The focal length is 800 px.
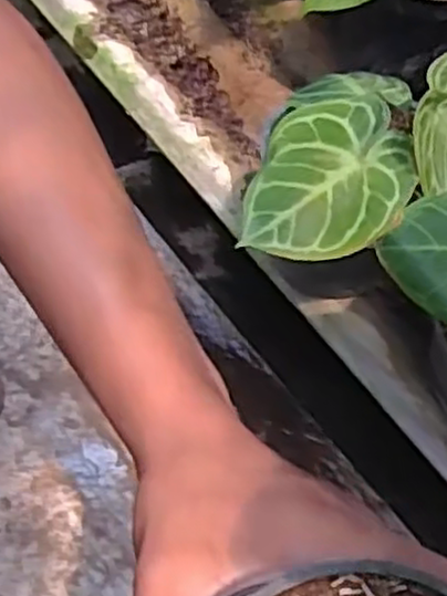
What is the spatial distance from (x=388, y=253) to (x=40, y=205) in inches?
6.05

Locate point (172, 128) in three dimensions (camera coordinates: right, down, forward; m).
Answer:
(-0.040, -0.131, 0.610)

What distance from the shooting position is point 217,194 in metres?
0.592

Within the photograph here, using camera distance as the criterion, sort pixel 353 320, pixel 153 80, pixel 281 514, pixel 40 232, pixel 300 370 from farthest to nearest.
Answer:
pixel 300 370, pixel 153 80, pixel 353 320, pixel 40 232, pixel 281 514

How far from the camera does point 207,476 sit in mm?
303

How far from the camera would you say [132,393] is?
12.65 inches

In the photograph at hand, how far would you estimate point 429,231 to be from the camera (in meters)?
0.351

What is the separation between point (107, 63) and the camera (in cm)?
63.3

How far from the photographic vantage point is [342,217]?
40.8cm

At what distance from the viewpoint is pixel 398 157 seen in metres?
0.415

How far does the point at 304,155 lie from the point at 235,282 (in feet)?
1.191

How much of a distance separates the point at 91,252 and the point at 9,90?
0.079m

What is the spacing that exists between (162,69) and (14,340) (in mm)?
283

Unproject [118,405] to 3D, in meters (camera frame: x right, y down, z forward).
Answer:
(-0.042, 0.042, 0.324)

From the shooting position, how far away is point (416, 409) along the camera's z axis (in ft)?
1.698

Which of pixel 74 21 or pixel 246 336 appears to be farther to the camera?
pixel 246 336

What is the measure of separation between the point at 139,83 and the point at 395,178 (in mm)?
286

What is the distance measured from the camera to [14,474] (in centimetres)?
68.7

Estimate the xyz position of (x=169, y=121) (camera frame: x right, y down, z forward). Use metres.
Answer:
(-0.042, -0.137, 0.611)

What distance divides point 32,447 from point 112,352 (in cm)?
40.7

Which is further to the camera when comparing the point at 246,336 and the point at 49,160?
the point at 246,336

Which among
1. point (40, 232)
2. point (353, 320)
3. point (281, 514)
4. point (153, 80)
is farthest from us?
point (153, 80)
